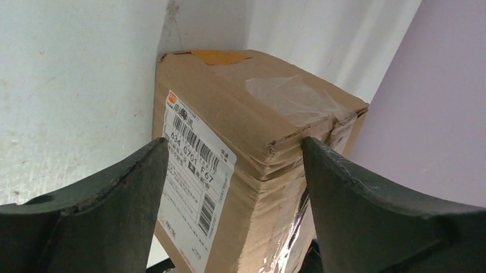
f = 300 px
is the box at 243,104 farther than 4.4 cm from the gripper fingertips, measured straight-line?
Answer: Nope.
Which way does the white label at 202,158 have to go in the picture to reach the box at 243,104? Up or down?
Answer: up
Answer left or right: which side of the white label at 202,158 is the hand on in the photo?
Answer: right
